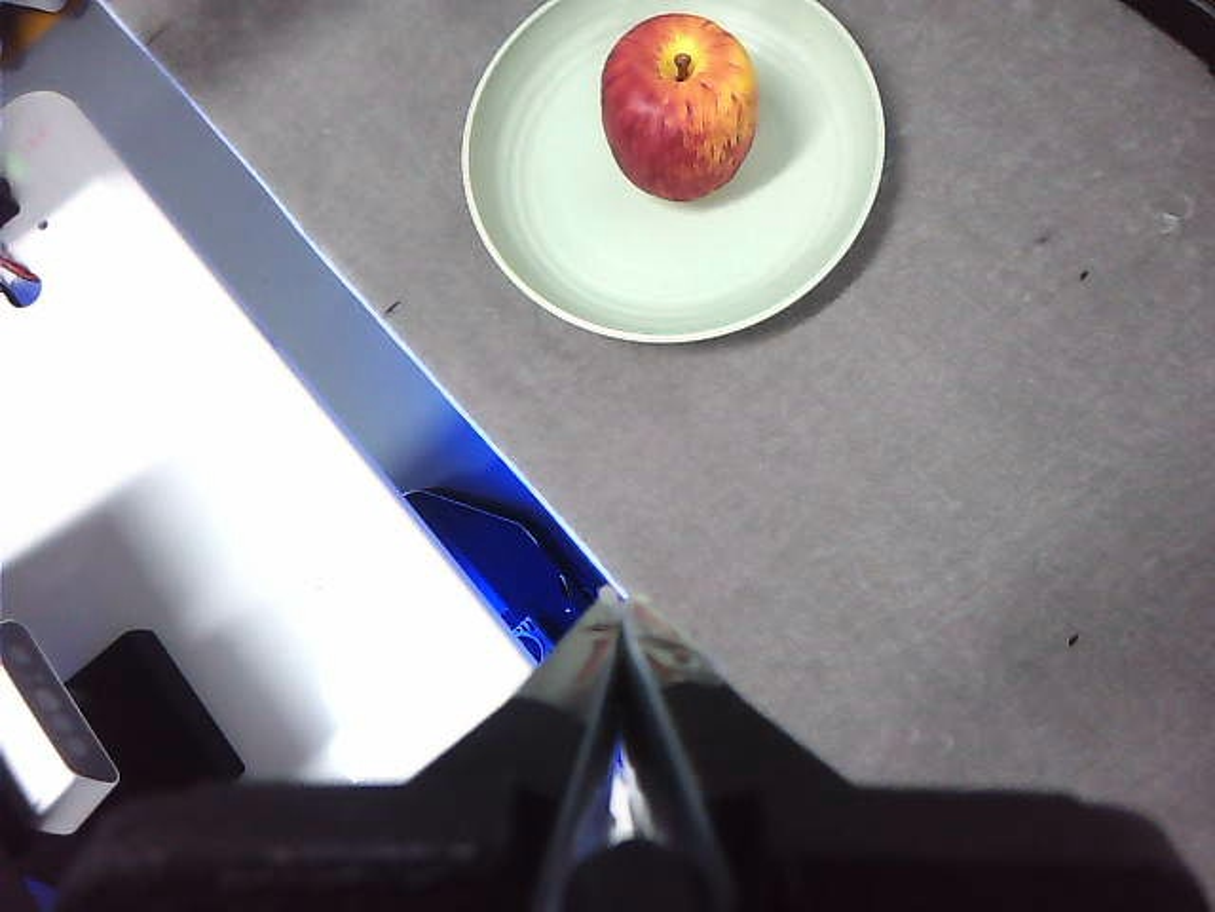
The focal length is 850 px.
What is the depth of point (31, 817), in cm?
27.7
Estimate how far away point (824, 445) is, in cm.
39.6
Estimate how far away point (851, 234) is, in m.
0.393
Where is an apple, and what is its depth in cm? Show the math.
Location: (676, 94)
Opposite edges: (602, 107), (756, 107)
Size in pixels = 756 - 602 = 154 px
Actual size ≈ 6.7 cm
Depth = focal length · actual size / size in pixels = 850 · 6.7 / 154 = 37.0 cm
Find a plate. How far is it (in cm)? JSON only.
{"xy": [627, 265], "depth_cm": 42.2}
